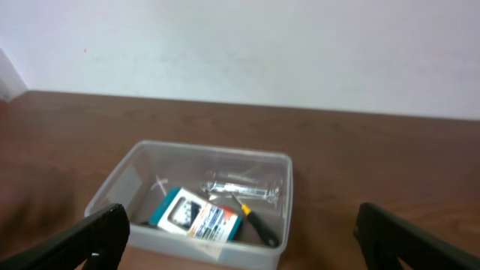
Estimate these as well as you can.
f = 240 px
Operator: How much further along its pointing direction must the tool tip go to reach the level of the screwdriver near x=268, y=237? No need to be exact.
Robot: Roughly 23 cm.
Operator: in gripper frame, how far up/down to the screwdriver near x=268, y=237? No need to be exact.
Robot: Shift 26 cm down.
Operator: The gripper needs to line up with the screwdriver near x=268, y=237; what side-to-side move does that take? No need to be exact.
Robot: About 5 cm right.
